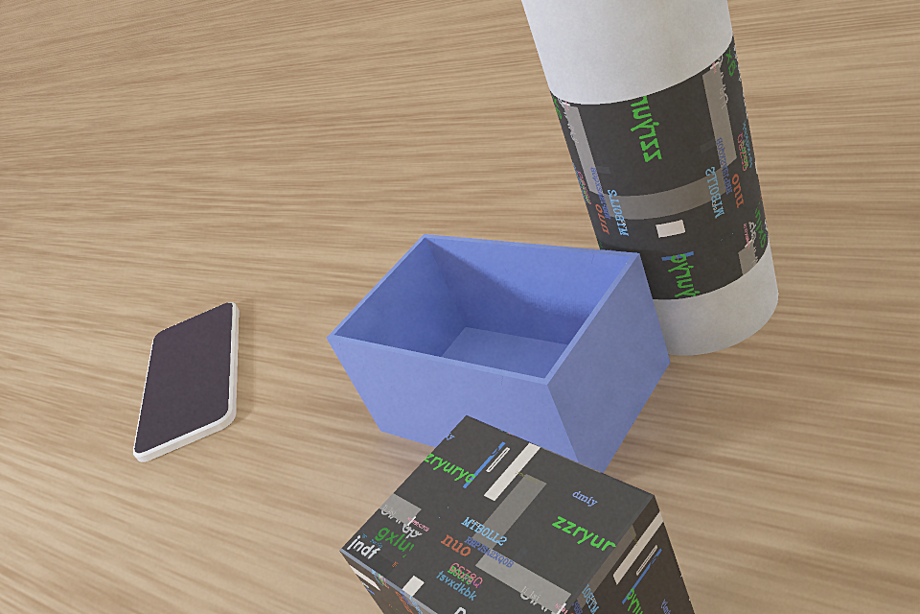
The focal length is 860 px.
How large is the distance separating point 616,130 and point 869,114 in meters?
0.287

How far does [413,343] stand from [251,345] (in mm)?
171

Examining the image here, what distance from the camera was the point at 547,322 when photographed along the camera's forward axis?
50.0cm

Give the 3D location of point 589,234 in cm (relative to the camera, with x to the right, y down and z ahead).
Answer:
(8.9, -5.0, 59.0)

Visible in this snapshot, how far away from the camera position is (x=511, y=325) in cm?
52.3

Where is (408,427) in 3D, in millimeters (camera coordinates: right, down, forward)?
(-29, 67, 482)

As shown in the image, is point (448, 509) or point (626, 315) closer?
point (448, 509)

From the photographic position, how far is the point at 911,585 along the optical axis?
329 mm

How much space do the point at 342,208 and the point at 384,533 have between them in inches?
20.39

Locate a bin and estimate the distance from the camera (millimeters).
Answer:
(508, 331), 529 millimeters

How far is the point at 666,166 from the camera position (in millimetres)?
396

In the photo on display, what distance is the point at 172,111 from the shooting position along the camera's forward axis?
1177 mm

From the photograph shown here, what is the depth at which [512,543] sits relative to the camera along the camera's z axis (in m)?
0.249

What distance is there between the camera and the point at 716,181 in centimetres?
40.5

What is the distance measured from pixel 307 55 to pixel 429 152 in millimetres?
461

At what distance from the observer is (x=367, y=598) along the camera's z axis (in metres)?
0.415

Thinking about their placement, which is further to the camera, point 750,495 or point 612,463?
point 612,463

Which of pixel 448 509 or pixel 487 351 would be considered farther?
pixel 487 351
